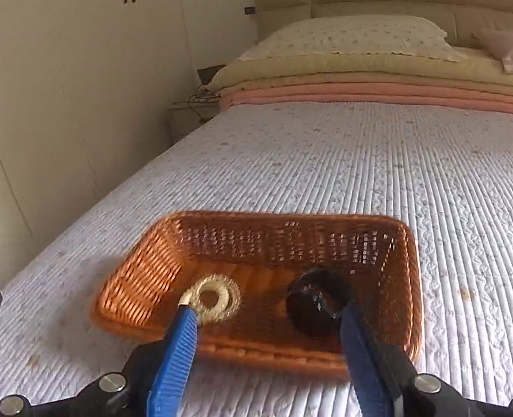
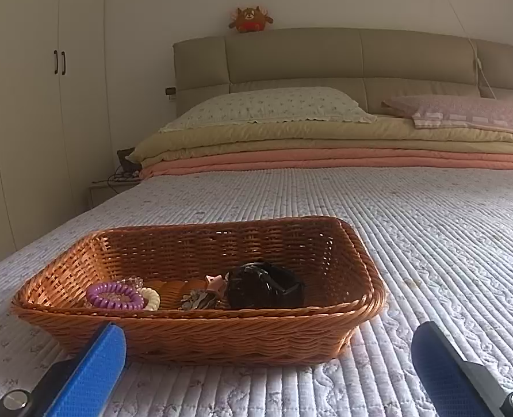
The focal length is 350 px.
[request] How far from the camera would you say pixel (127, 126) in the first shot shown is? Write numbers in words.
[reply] one hundred fifty-eight centimetres
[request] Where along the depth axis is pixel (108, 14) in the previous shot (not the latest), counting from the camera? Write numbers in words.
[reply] one hundred thirty-five centimetres
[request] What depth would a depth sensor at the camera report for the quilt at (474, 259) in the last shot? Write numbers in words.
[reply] thirty-eight centimetres
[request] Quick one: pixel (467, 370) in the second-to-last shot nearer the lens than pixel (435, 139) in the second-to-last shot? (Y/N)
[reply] Y
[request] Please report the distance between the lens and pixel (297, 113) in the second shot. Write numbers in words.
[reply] one hundred seventeen centimetres
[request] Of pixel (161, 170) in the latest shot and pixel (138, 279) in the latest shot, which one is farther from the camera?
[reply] pixel (161, 170) in the latest shot
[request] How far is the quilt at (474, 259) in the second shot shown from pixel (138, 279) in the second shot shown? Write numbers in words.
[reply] forty centimetres
